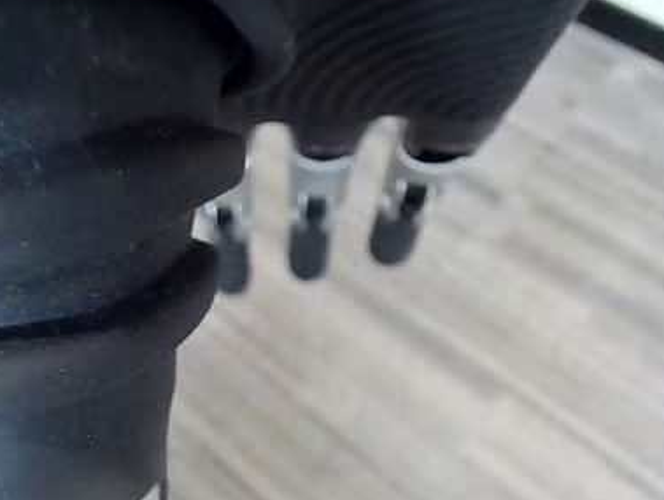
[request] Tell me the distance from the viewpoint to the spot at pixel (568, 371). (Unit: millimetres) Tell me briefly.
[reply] Estimated at 619 millimetres.
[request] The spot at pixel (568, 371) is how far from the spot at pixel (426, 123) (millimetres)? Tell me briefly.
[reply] Just about 587 millimetres.
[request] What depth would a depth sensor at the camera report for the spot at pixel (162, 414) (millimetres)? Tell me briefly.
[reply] About 83 millimetres from the camera.
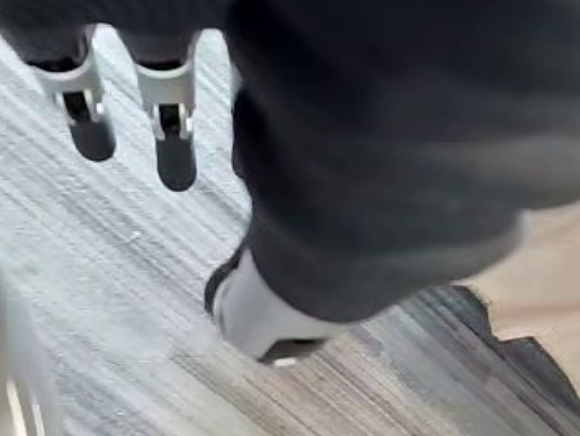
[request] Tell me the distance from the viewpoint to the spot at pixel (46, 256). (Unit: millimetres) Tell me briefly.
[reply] Estimated at 523 millimetres.
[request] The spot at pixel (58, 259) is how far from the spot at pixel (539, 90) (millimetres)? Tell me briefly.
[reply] Just about 552 millimetres.
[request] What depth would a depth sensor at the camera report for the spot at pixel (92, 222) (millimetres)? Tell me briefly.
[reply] About 561 millimetres from the camera.
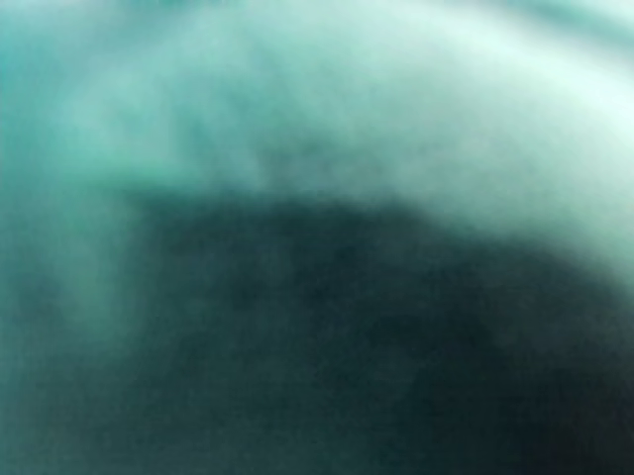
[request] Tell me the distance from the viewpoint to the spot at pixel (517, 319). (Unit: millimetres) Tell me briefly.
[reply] Estimated at 43 millimetres.
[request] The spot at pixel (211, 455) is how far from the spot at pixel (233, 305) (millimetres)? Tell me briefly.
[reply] Just about 20 millimetres.
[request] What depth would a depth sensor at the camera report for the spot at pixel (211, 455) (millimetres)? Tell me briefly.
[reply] About 39 millimetres from the camera.
